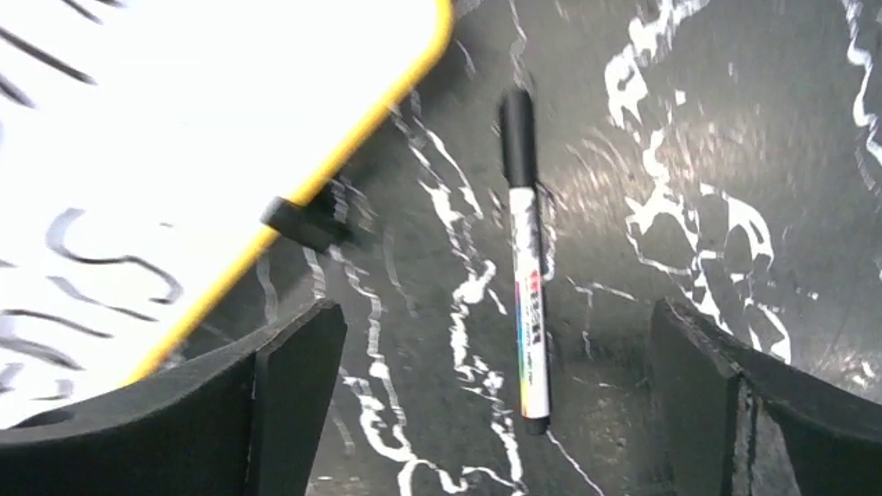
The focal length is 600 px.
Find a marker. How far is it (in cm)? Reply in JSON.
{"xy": [518, 143], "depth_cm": 25.0}
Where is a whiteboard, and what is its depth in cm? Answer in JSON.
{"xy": [184, 43], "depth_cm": 20.0}
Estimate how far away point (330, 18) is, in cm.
21.4
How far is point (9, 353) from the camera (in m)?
0.235
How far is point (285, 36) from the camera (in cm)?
21.2
